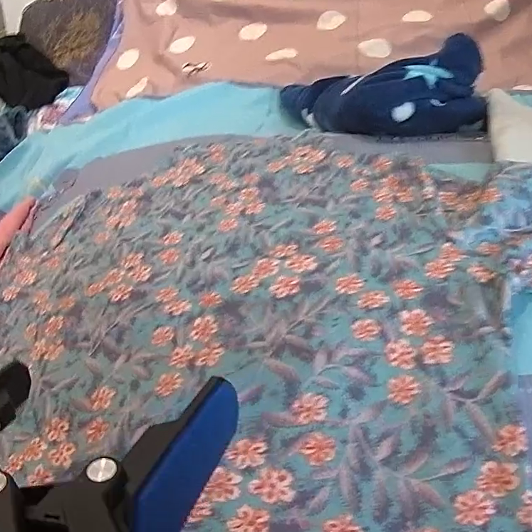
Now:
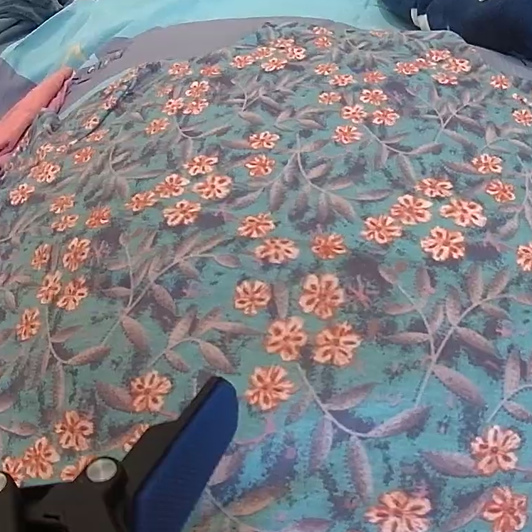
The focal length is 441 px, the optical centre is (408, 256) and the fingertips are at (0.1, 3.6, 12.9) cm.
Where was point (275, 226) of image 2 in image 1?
[178, 292]
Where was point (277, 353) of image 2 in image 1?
[175, 365]
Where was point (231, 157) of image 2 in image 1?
[151, 252]
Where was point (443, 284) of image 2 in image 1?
[280, 311]
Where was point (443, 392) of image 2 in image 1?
[272, 375]
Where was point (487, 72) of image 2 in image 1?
[336, 156]
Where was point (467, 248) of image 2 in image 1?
[300, 286]
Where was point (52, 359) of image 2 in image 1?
[41, 390]
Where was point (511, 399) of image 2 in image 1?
[320, 375]
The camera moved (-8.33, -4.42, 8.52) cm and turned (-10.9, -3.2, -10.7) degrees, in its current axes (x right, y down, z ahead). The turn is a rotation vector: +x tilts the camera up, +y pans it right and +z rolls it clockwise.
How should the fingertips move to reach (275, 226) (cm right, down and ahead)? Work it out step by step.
In image 1: (178, 292)
Lens distortion: too large to triangulate
Depth ≈ 21.0 cm
Right of the camera ≈ -6.6 cm
Down from the camera ≈ -1.5 cm
From the fingertips = (right, down, depth) − fingertips = (-6.6, -1.5, 21.0) − (0.1, 3.6, 12.9) = (-6.7, -5.1, 8.1) cm
Would the fingertips close on that exact spot? no
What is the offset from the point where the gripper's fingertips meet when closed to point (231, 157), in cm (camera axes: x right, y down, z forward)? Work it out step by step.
In image 1: (151, 252)
Lens distortion: too large to triangulate
Depth ≈ 23.9 cm
Right of the camera ≈ -10.4 cm
Down from the camera ≈ -5.8 cm
From the fingertips = (right, down, depth) − fingertips = (-10.4, -5.8, 23.9) − (0.1, 3.6, 12.9) = (-10.5, -9.4, 11.0) cm
Would the fingertips close on that exact spot? no
